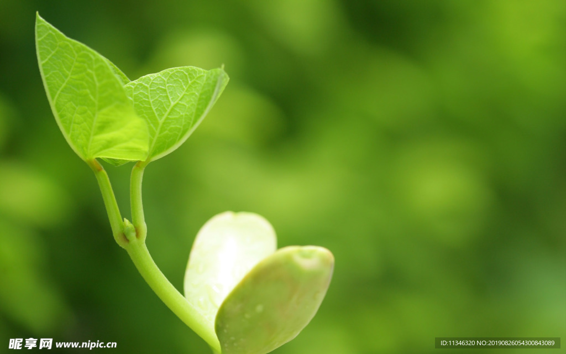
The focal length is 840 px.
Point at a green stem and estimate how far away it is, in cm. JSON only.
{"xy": [155, 272], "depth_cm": 13.3}
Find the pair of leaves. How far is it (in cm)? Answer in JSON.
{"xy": [120, 100], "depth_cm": 12.5}
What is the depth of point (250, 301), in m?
0.127
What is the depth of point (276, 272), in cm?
12.5
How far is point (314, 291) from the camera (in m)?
0.129
